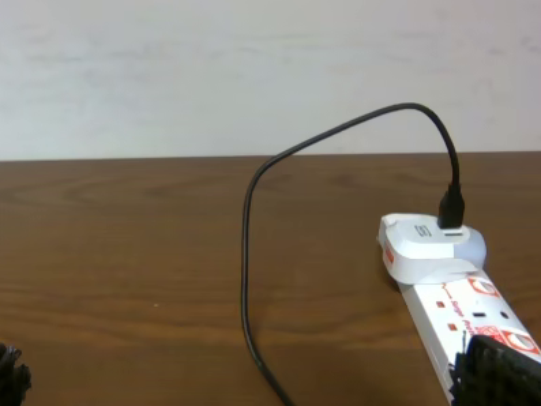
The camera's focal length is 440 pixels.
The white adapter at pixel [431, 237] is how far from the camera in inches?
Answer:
12.8 inches
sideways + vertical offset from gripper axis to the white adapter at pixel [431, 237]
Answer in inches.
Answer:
5.8 inches right and 3.0 inches down
